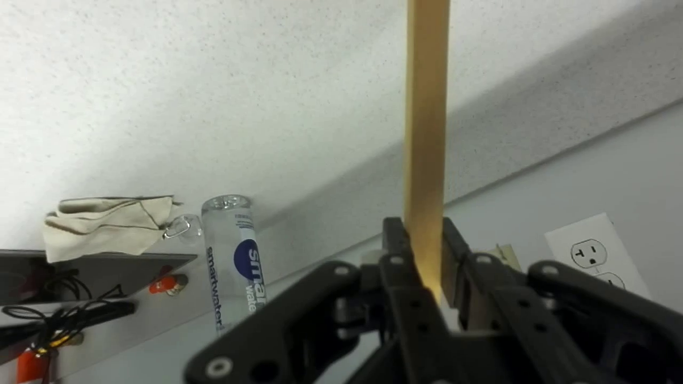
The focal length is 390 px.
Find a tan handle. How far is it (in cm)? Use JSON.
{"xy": [427, 118], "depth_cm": 13.9}
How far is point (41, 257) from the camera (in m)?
0.64
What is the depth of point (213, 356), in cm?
8.7
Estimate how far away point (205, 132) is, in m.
0.44
